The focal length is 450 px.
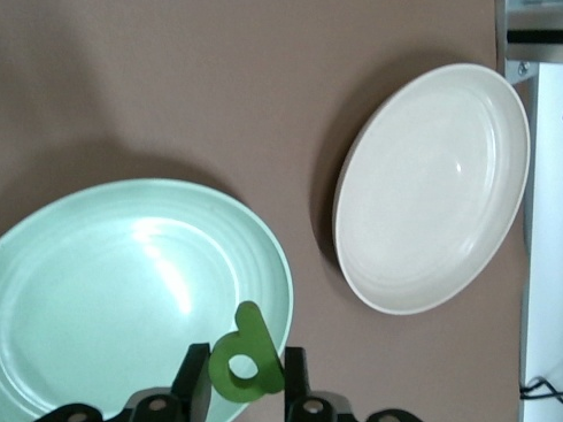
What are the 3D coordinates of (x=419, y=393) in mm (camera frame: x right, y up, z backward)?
(146, -193, -468)

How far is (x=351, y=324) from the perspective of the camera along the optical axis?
38.1 centimetres

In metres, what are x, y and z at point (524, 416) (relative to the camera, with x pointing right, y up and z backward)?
(0.339, -0.287, -0.618)

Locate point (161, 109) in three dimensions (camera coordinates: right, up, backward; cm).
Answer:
(-6.7, 5.7, -24.8)

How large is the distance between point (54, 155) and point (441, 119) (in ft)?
0.893

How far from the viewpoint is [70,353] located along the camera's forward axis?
10.33 inches

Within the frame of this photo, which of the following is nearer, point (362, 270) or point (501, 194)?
point (362, 270)

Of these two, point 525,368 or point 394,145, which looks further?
point 525,368

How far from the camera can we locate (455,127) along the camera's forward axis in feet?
1.167

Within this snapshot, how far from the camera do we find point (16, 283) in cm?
23.2

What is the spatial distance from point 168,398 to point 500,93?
33.2 cm

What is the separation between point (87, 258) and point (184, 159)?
79mm

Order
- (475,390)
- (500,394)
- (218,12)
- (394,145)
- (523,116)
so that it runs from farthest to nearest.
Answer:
1. (500,394)
2. (475,390)
3. (523,116)
4. (394,145)
5. (218,12)

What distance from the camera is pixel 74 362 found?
0.870 ft

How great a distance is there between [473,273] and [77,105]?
0.347 metres

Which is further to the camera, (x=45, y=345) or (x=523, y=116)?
(x=523, y=116)

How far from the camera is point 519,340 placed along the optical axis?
1.757 ft

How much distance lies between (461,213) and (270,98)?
0.214m

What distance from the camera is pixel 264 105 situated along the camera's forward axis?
0.278 meters

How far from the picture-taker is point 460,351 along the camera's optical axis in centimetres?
47.9

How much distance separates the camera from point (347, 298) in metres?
0.369

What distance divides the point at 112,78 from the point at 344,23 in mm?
149

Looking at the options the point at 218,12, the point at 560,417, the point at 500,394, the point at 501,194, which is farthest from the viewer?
the point at 560,417
